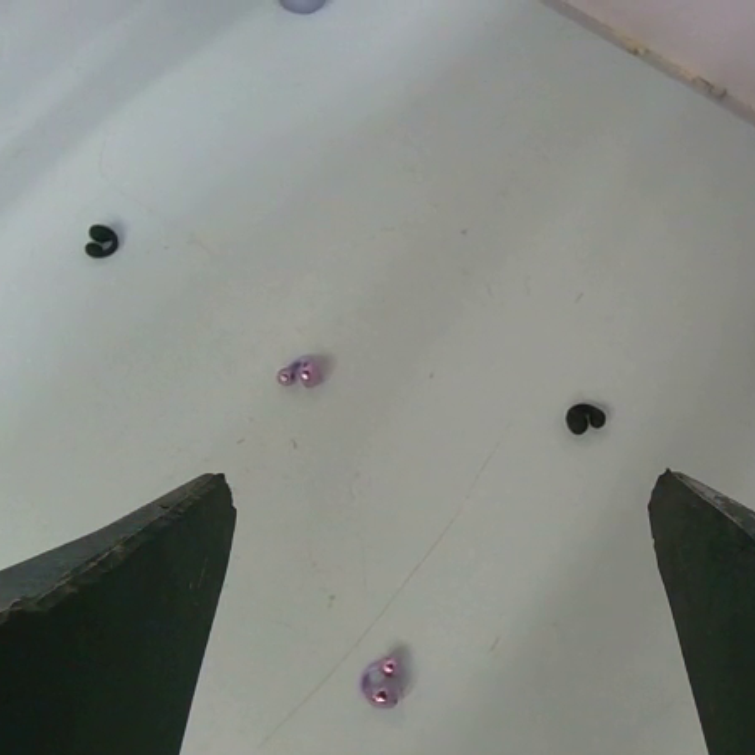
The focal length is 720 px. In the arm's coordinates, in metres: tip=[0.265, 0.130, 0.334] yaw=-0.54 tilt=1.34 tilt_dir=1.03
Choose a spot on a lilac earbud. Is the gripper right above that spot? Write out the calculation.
Lilac earbud: pixel (381, 683)
Spot straight below the gripper: (442, 663)
Gap right in the image ≈ -0.037 m
Gap up in the image ≈ -0.012 m
Image right, in the arm's axes = (cos(yaw), sin(yaw)) = (cos(-0.54), sin(-0.54)) = (0.858, -0.514)
Image up, in the arm's axes = (-sin(yaw), cos(yaw)) = (0.514, 0.858)
Move = gap right × image right + gap up × image up = -0.037 × (0.858, -0.514) + (-0.012) × (0.514, 0.858) = (-0.038, 0.009) m
New position = tip + move = (0.265, 0.130) + (-0.038, 0.009) = (0.227, 0.139) m
Length of the move = √((-0.038)² + 0.009²) = 0.039 m
Lined up (within 0.02 m)? 0.039 ≥ 0.02, so no
